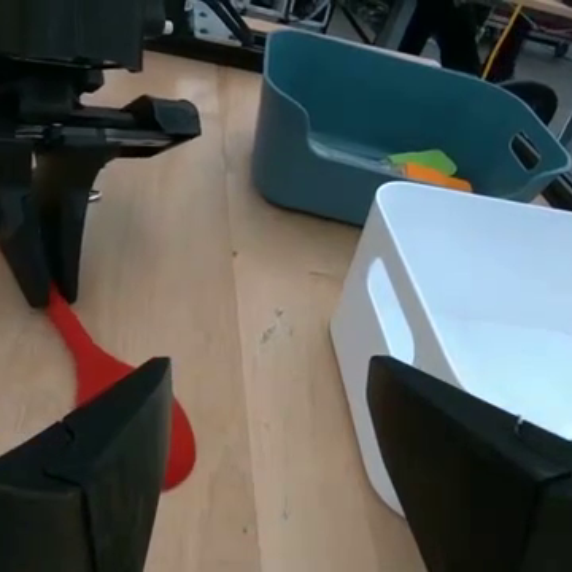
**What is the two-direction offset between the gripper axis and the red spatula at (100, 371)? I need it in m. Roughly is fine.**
0.06 m to the left; 0.06 m down

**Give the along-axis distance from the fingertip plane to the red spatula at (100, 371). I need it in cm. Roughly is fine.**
11 cm

